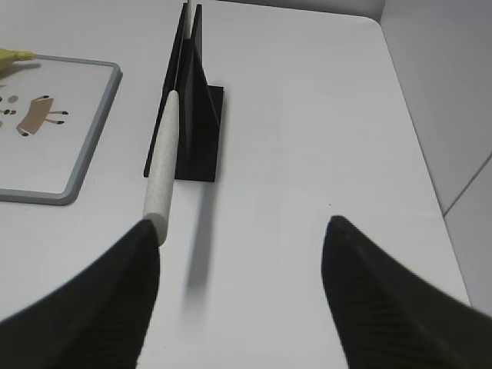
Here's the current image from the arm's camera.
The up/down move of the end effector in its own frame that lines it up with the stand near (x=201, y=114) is 5 centimeters down.
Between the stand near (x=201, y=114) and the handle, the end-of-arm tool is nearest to the handle.
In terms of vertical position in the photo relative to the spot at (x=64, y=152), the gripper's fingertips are further down.
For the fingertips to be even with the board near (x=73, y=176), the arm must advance 26 centimeters.
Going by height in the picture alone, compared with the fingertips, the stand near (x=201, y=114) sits higher.
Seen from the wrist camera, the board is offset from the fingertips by 17 centimeters to the left.
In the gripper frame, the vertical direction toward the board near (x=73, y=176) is down.
